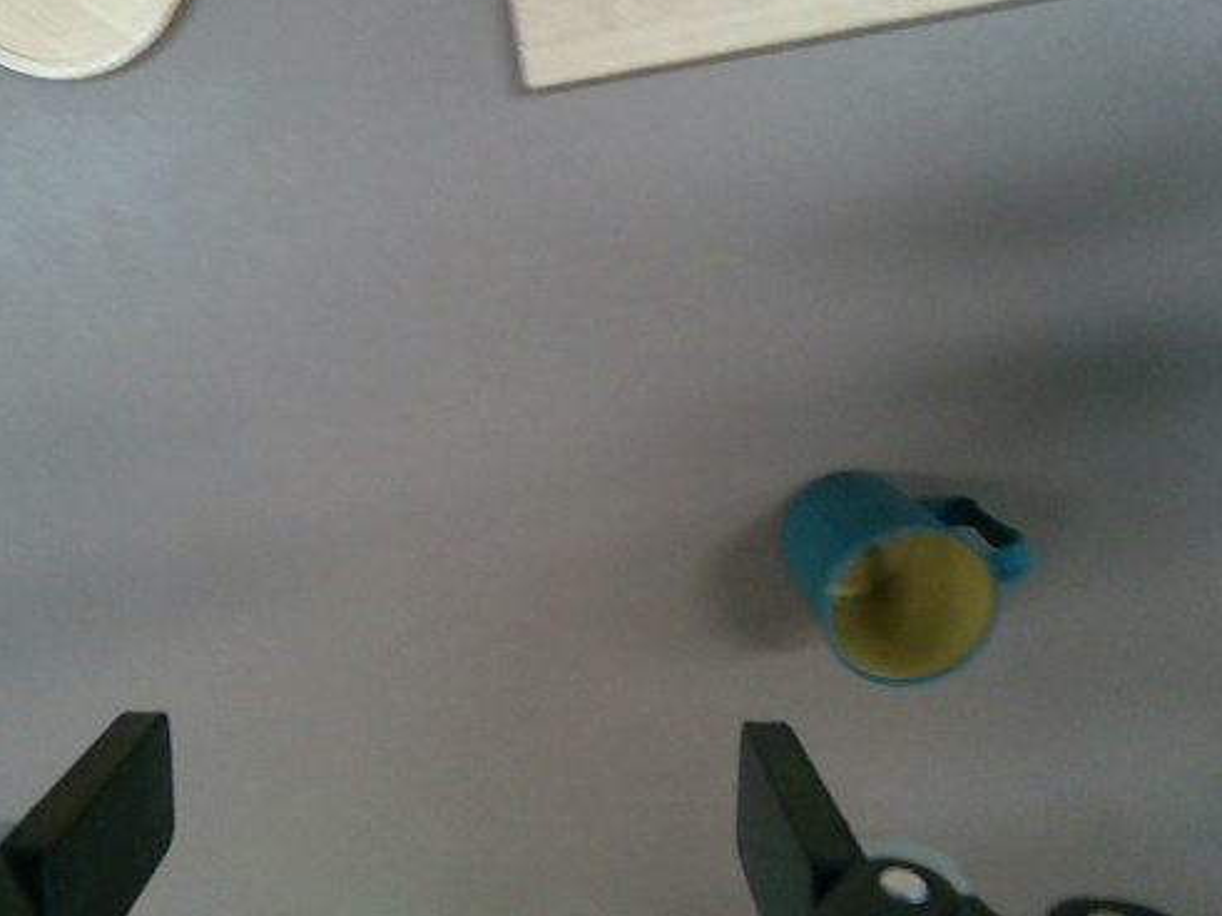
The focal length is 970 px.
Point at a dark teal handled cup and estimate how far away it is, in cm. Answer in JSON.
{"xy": [899, 586], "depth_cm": 51.3}
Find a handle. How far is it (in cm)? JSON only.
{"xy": [1004, 571], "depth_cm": 45.9}
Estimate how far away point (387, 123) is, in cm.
49.5
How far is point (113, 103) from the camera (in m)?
0.49
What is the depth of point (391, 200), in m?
0.50
